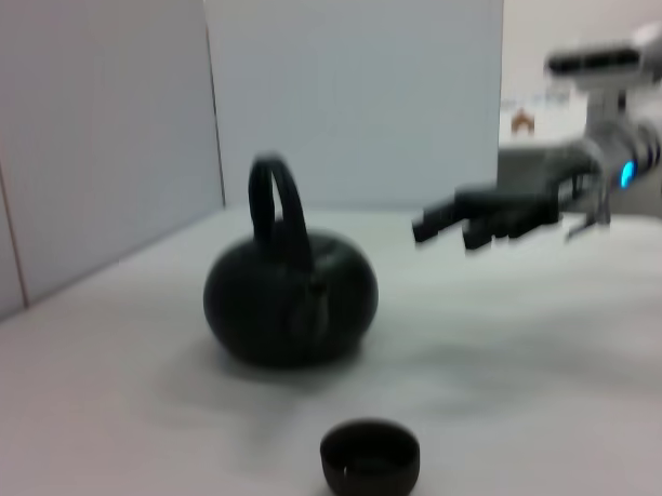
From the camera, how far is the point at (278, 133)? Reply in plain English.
The distance from the camera to the point at (278, 133) comes out to 0.947 m.

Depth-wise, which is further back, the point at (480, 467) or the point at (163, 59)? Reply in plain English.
When the point at (480, 467) and the point at (163, 59) are compared by camera distance, the farther is the point at (163, 59).

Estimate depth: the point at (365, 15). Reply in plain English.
From the viewpoint of this photo, the point at (365, 15) is 0.864 m away.

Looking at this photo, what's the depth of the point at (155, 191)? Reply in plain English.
From the look of it, the point at (155, 191) is 0.829 m from the camera.

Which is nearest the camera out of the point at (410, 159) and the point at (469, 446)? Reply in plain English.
Between the point at (469, 446) and the point at (410, 159), the nearer to the camera turns out to be the point at (469, 446).

